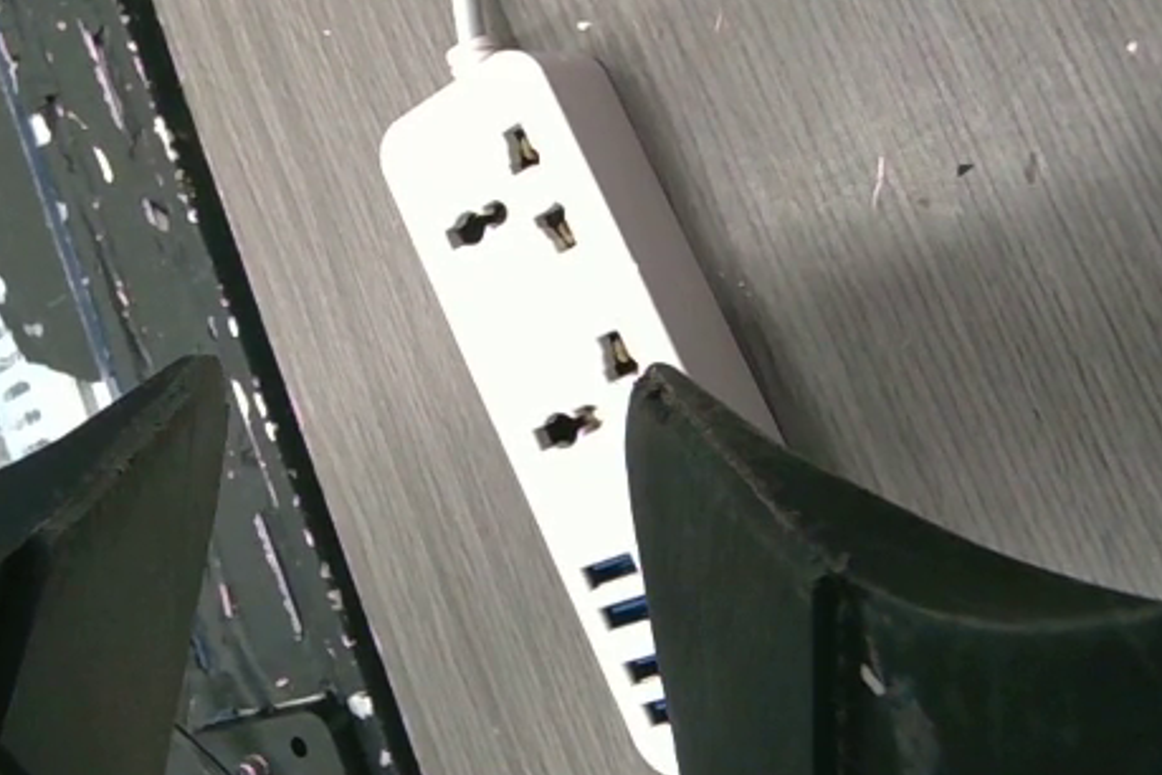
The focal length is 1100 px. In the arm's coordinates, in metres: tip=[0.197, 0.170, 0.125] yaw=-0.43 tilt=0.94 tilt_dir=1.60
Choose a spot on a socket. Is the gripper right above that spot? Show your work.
Socket: pixel (575, 297)
Going straight down, the gripper lands at: (649, 316)
Offset right in the image ≈ -0.016 m
Offset up in the image ≈ 0.002 m
Image right, in the arm's axes = (cos(yaw), sin(yaw)) = (cos(-0.43), sin(-0.43)) = (0.909, -0.417)
Image up, in the arm's axes = (-sin(yaw), cos(yaw)) = (0.417, 0.909)
Move = offset right × image right + offset up × image up = -0.016 × (0.909, -0.417) + 0.002 × (0.417, 0.909) = (-0.014, 0.008) m
Target = tip + move = (0.197, 0.170) + (-0.014, 0.008) = (0.183, 0.178) m
Distance to move = √((-0.014)² + 0.008²) = 0.016 m
Lined up (within 0.02 m)? 0.016 < 0.02, so yes
